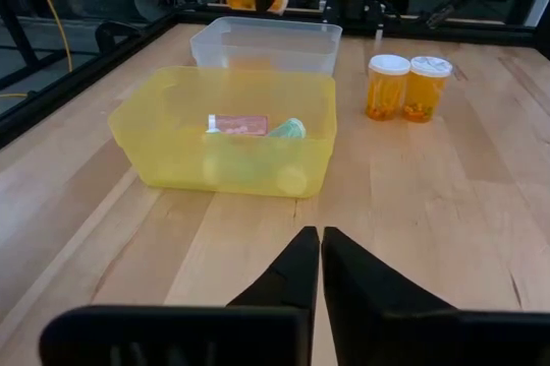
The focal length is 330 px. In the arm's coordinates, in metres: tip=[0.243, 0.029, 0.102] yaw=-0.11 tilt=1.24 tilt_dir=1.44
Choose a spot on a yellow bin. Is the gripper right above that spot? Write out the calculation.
Yellow bin: pixel (185, 158)
Where the gripper would land: below the image
Error right in the image ≈ -0.094 m
Error up in the image ≈ 0.158 m
Image right, in the arm's axes = (cos(yaw), sin(yaw)) = (cos(-0.11), sin(-0.11)) = (0.994, -0.110)
Image up, in the arm's axes = (-sin(yaw), cos(yaw)) = (0.110, 0.994)
Move = error right × image right + error up × image up = -0.094 × (0.994, -0.110) + 0.158 × (0.110, 0.994) = (-0.076, 0.167) m
New position = tip + move = (0.243, 0.029) + (-0.076, 0.167) = (0.167, 0.196) m
Distance to move = √((-0.076)² + 0.167²) = 0.183 m
Lined up (within 0.02 m)? 0.183 ≥ 0.02, so no
